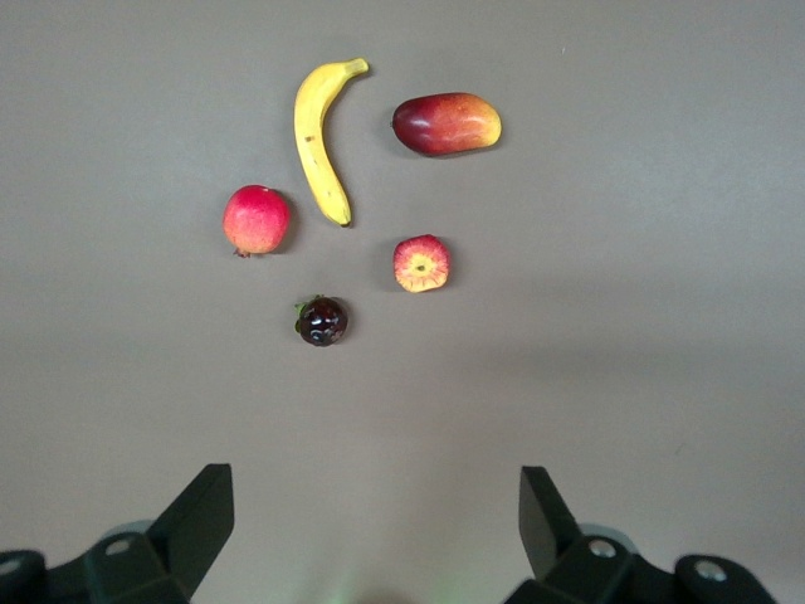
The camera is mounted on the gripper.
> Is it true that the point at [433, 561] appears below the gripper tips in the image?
Yes.
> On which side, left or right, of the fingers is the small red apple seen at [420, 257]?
The answer is right.
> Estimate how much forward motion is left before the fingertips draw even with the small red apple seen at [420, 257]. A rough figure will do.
About 16 inches.
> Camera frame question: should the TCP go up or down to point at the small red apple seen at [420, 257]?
In the picture, up.
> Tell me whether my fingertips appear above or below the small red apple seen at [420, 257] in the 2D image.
In the 2D image, the fingertips are below the small red apple seen at [420, 257].
